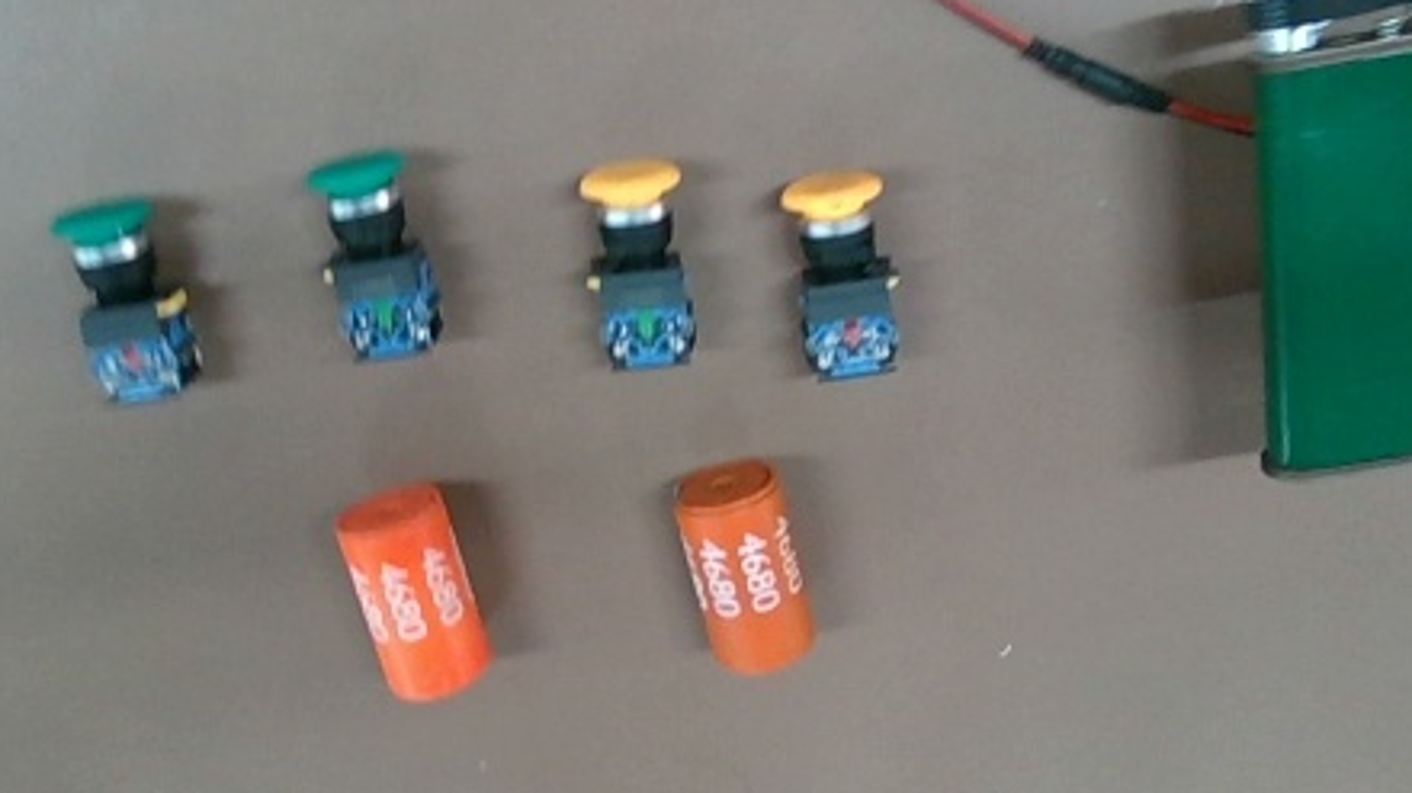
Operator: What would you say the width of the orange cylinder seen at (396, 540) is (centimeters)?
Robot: 4.4 centimetres
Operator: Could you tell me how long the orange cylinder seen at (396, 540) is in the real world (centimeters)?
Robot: 8.8 centimetres
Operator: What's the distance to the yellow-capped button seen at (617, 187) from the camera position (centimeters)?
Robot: 47.0 centimetres
